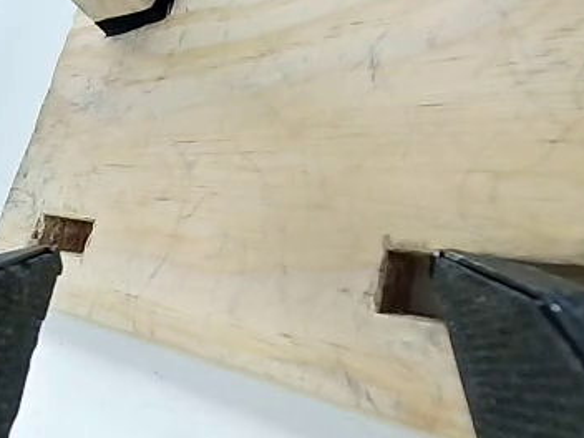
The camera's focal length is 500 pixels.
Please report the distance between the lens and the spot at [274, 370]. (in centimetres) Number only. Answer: 11.8
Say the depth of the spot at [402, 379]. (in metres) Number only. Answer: 0.103
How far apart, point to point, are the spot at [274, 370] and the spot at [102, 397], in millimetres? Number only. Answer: 94
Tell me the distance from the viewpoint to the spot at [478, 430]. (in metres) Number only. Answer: 0.081
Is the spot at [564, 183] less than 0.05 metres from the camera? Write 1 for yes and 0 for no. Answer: 0
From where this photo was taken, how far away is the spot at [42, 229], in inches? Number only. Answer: 7.5
